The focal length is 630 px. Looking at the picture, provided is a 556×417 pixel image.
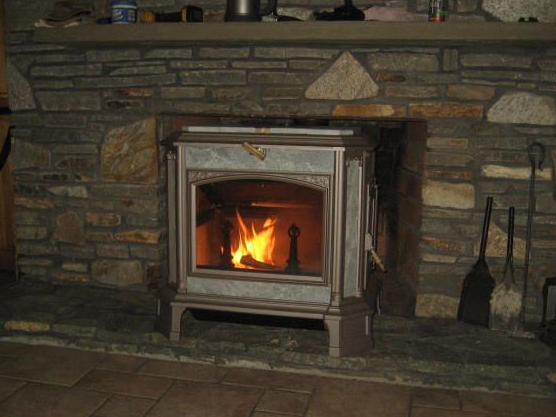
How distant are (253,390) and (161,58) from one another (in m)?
1.64

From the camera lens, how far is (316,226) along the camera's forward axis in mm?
2728

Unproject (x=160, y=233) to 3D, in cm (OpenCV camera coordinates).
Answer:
(-61, 13, 328)

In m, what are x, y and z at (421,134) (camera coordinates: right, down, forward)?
(0.71, -0.36, 3.09)

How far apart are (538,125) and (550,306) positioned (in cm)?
84

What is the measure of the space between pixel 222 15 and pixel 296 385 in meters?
1.73

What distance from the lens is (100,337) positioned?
285cm

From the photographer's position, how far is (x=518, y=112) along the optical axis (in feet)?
9.28

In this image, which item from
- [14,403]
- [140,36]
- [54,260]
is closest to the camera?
[14,403]

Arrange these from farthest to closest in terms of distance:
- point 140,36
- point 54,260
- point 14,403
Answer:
point 54,260
point 140,36
point 14,403

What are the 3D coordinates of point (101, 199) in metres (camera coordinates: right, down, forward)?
(-0.92, -0.05, 3.29)

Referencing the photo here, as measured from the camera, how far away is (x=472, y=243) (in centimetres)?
295

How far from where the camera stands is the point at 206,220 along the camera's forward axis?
2805mm

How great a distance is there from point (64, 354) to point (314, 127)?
1.51m

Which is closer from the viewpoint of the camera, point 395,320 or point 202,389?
point 202,389

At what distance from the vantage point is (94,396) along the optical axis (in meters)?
2.43

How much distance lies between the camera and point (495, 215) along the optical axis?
2910mm

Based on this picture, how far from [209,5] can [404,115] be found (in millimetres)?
1062

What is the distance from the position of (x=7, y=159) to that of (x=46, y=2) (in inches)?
39.6

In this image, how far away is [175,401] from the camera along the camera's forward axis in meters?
2.40

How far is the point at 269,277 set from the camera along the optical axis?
106 inches

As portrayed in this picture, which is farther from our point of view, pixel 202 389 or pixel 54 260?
pixel 54 260

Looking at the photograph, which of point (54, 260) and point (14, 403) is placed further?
point (54, 260)
